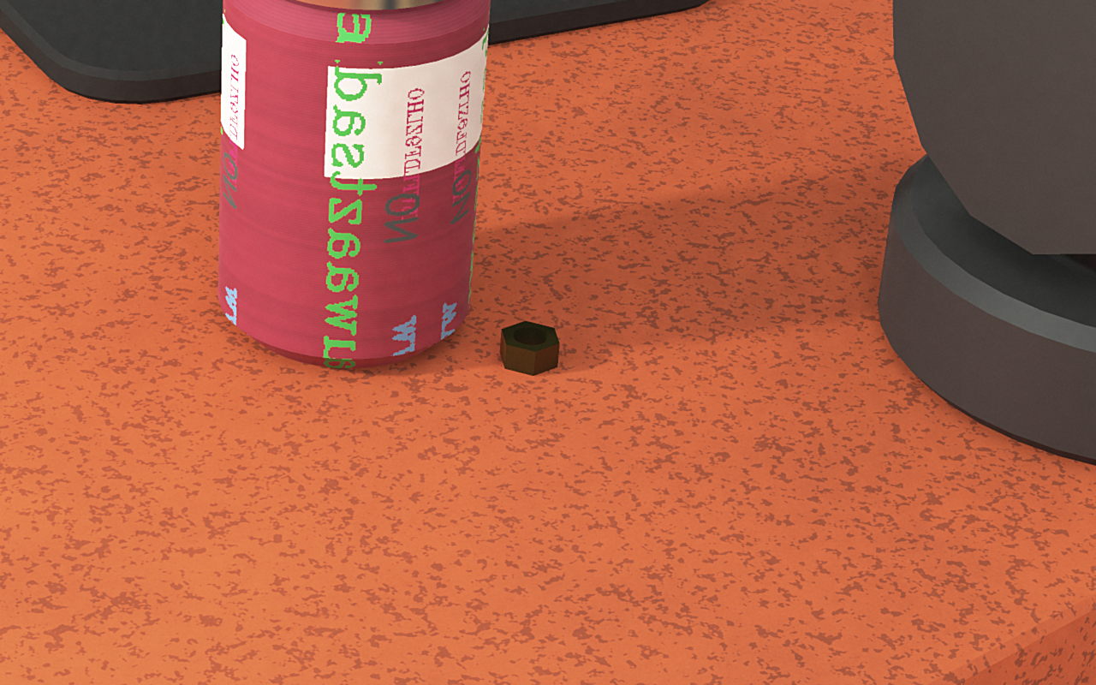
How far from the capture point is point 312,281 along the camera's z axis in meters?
0.67

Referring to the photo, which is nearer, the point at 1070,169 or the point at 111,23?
the point at 1070,169

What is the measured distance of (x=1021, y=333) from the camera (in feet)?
2.17

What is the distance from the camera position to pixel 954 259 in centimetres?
68.0

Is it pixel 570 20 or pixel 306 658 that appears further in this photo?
pixel 570 20

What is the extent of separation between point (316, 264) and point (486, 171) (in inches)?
4.87

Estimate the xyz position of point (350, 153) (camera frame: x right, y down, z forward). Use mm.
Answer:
(-44, -42, 651)

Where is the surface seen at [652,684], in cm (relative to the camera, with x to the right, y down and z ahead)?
(2.1, 6.9, 58.6)

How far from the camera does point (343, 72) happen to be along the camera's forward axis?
641 millimetres

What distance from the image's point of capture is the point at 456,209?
2.210ft

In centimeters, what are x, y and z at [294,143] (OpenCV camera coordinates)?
(-5.7, -4.4, 65.2)

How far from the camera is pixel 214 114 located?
0.80 meters

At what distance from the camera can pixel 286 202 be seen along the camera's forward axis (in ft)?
2.17

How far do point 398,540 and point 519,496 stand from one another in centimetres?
3.3

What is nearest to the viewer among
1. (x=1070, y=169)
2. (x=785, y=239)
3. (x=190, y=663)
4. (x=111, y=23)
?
(x=190, y=663)

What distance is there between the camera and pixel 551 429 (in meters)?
0.67

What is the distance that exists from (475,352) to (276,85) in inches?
3.47

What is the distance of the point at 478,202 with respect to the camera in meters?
0.76

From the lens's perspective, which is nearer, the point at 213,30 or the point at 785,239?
the point at 785,239

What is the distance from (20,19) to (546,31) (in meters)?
0.15

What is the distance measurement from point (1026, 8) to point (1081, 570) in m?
0.12

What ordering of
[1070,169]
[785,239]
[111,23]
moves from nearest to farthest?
1. [1070,169]
2. [785,239]
3. [111,23]

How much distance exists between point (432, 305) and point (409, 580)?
9.0cm
